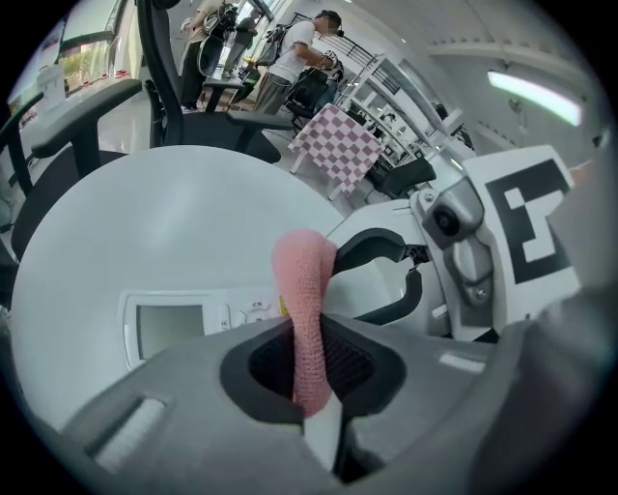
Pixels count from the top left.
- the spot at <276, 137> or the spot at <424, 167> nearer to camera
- the spot at <424, 167>
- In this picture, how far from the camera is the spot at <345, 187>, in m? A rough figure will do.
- 1.38 metres
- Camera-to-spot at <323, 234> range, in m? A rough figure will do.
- 0.22 metres
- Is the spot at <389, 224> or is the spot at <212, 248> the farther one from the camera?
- the spot at <212, 248>
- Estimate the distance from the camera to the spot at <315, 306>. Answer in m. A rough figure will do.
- 0.10 metres
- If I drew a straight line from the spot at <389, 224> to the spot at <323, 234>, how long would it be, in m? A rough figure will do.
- 0.13 metres
